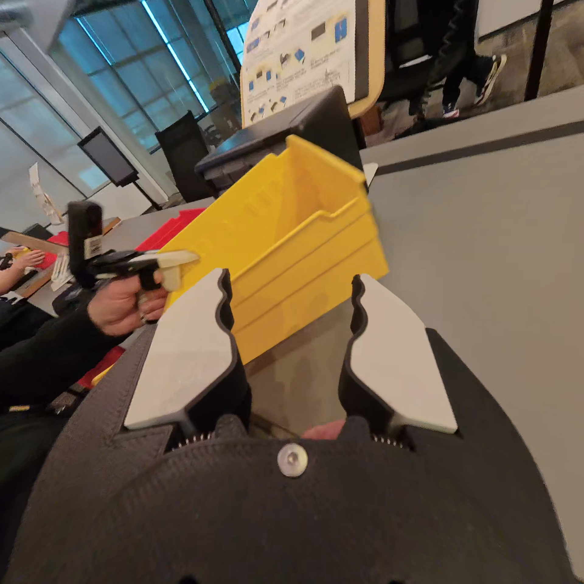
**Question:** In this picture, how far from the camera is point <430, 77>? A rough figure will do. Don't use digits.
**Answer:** Fifty-five inches

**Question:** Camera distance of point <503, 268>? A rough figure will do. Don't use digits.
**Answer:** Twelve inches

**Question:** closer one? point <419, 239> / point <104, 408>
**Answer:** Point <104, 408>

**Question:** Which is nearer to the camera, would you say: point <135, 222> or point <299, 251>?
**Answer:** Point <299, 251>

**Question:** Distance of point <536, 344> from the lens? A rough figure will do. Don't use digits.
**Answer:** Nine inches

